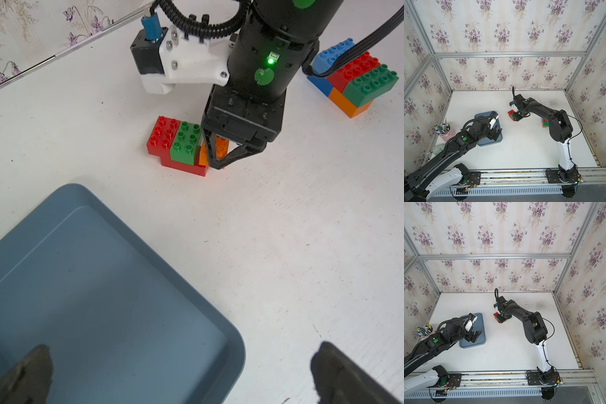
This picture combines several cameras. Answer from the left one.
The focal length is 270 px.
What is the projected distance from the fingertips to the blue-grey tray located at <97, 300> along the approach direction in meters? A rough figure will do. Leave out the unit. -> 0.16
What's the sideways correction so the jaws line up with the blue-grey tray located at <97, 300> in meters? A rough figure will do. -> left by 0.10
